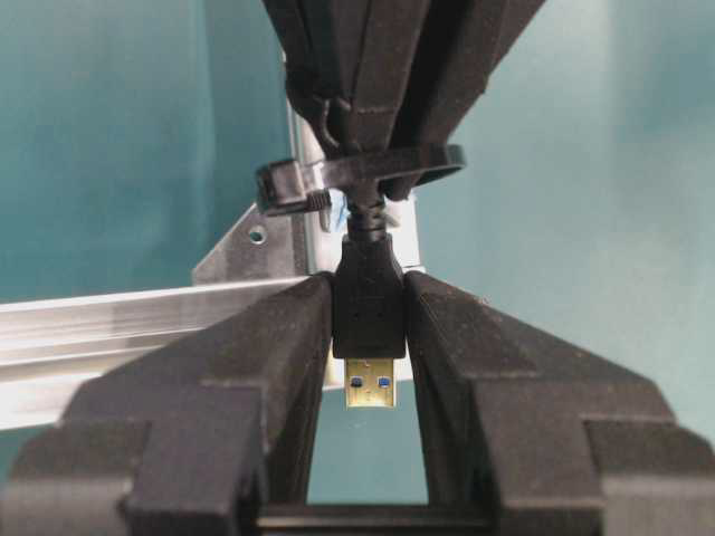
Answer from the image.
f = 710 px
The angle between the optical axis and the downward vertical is 11 deg.
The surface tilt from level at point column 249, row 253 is 8 deg.
